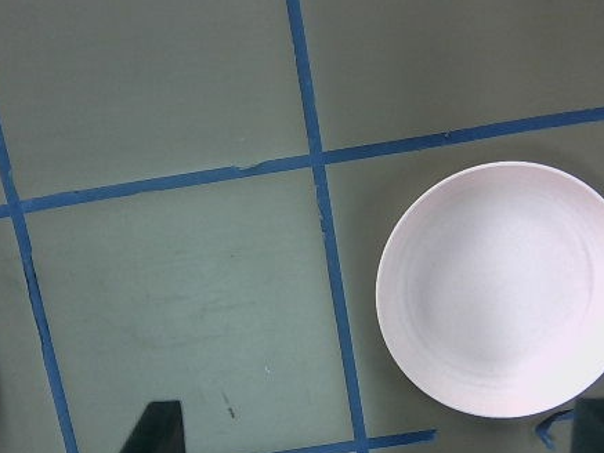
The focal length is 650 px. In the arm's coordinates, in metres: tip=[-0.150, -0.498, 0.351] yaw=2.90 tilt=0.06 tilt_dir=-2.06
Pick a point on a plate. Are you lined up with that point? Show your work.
Plate: at (507, 289)
Where the gripper would land: (349, 242)
Offset right in the image ≈ 0.123 m
Offset up in the image ≈ -0.038 m
Image right, in the arm's axes = (cos(yaw), sin(yaw)) = (cos(2.90), sin(2.90)) = (-0.971, 0.239)
Image up, in the arm's axes = (-sin(yaw), cos(yaw)) = (-0.239, -0.971)
Move = offset right * image right + offset up * image up = 0.123 * (-0.971, 0.239) + (-0.038) * (-0.239, -0.971) = (-0.110, 0.066) m
New position = tip + move = (-0.150, -0.498) + (-0.110, 0.066) = (-0.260, -0.432) m
Length of the move = sqrt((-0.110)^2 + 0.066^2) = 0.128 m
Lined up (within 0.02 m)? 0.128 >= 0.02, so no
